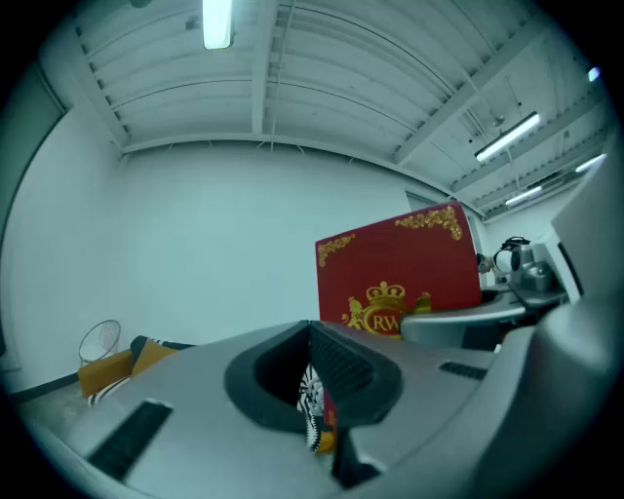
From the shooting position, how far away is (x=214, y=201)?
3.823 feet

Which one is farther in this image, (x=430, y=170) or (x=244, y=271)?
(x=430, y=170)

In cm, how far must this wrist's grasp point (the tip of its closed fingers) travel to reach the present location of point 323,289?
8.9

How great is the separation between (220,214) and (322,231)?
3.094ft

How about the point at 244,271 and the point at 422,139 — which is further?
the point at 422,139

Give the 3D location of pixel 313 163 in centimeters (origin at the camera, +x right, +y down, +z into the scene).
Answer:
(0.9, -102.6, 158.9)

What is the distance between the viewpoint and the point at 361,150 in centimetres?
162.5

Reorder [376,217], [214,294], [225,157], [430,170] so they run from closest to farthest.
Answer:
1. [214,294]
2. [225,157]
3. [376,217]
4. [430,170]

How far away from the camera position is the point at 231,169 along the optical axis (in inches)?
50.32

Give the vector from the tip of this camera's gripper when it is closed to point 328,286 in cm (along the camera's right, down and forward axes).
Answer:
(1.3, -0.5, 8.4)

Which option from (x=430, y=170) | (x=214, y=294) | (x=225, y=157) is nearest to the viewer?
(x=214, y=294)

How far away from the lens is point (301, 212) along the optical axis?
4.558 ft

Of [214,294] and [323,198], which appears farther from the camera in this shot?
[323,198]

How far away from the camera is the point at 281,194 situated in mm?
1373

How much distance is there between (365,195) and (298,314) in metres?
1.531

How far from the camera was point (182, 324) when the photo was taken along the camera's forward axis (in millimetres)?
869

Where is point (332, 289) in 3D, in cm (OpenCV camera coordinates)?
(2.7, 5.3, 18.8)

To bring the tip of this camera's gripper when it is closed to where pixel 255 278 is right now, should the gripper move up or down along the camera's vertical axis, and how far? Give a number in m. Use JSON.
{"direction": "down", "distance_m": 0.176}

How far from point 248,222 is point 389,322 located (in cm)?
129.7

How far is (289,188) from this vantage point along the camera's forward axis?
4.637ft

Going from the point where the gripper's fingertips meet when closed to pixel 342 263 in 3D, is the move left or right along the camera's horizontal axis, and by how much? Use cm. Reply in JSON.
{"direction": "right", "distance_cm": 3.0}

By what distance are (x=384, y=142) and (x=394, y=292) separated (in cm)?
227.6

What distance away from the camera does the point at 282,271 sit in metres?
1.207

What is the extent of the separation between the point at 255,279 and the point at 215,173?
1.123m

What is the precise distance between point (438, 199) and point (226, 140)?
367.7 centimetres

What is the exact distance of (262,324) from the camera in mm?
1059

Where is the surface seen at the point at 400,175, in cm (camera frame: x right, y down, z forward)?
(145.5, -123.5, 208.6)
